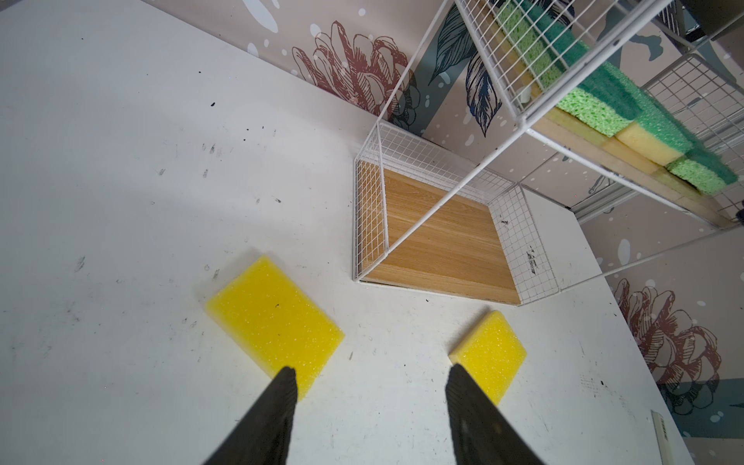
(1) The bright yellow foam sponge at (262, 309) on the left side of the tool? Return a boolean.
Solution: true
(2) How far ahead of the fingertips, along the approach axis, is the bright yellow foam sponge at (262, 309)? Use a full sentence.
Solution: The bright yellow foam sponge at (262, 309) lies ahead of the gripper tips, along the gripper axis, by 12.5cm.
